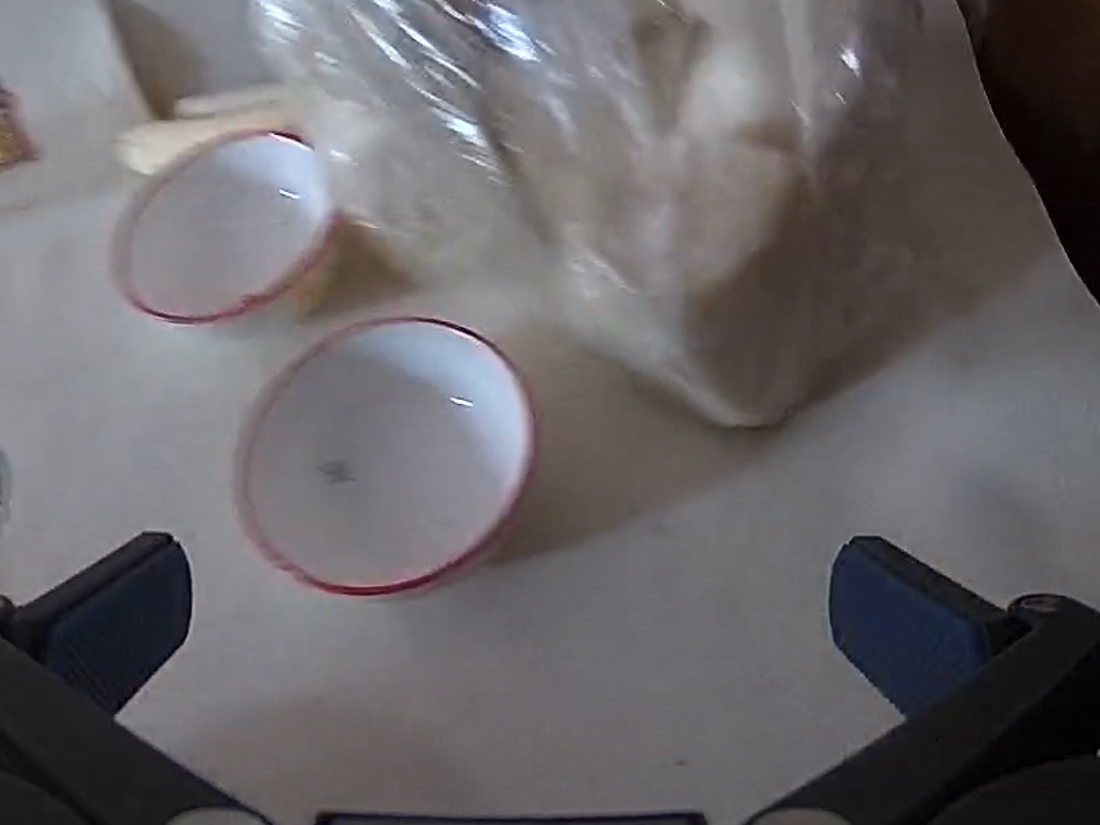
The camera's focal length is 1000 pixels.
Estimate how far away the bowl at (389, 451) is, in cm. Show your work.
Physical size ≈ 8.7 cm
Opposite edges: (386, 320), (386, 594)
Size in pixels = 594 - 320 = 274 px
Distance from the camera = focal length × physical size / size in pixels = 1000 × 8.7 / 274 = 31.8 cm
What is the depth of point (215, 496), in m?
0.33
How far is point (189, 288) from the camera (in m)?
0.38
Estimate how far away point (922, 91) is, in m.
0.37
